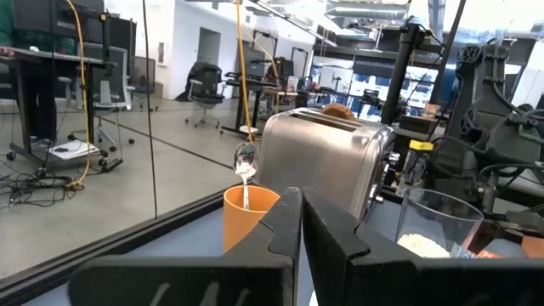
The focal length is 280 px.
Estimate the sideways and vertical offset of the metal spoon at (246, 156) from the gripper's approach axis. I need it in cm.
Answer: left: 5 cm, down: 8 cm
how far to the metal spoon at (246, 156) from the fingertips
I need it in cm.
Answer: ~29 cm
